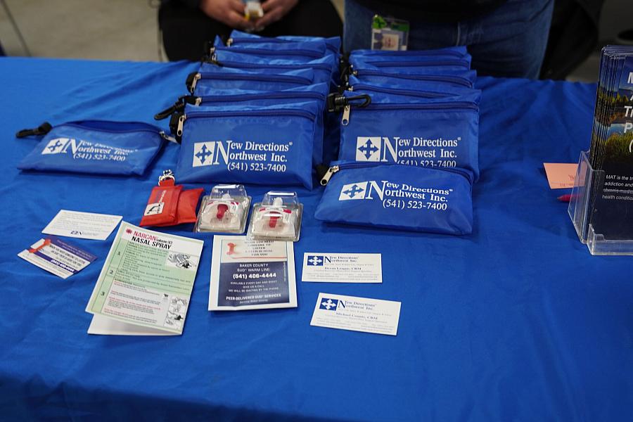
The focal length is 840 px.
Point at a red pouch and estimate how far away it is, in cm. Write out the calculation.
Location: (162, 204)
Endpoints: (152, 225), (173, 178)
Size in pixels = sqrt((173 - 152)**2 + (225 - 178)**2) = 51 px
True size ~ 6.3 cm
Distance = focal length * true size / size in pixels = 840 * 6.3 / 51 = 103.8 cm
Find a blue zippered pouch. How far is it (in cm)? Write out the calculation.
Location: (257, 100)
Endpoints: (157, 113), (330, 113)
Size in pixels = 330 - 157 = 173 px
True size ~ 23.5 cm
Distance = focal length * true size / size in pixels = 840 * 23.5 / 173 = 114.1 cm
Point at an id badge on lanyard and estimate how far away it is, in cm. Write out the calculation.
Location: (389, 34)
Endpoints: (371, 29), (408, 39)
Size in pixels = sqrt((408 - 371)**2 + (39 - 29)**2) = 38 px
True size ~ 5.8 cm
Distance = focal length * true size / size in pixels = 840 * 5.8 / 38 = 128.2 cm
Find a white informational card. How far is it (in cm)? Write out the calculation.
Location: (145, 283)
Endpoints: (107, 333), (181, 237)
Size in pixels = sqrt((181 - 107)**2 + (333 - 237)**2) = 121 px
True size ~ 13.5 cm
Distance = focal length * true size / size in pixels = 840 * 13.5 / 121 = 93.7 cm
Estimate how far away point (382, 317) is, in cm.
90.5
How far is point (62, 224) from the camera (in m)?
1.036
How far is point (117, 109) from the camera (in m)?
1.247
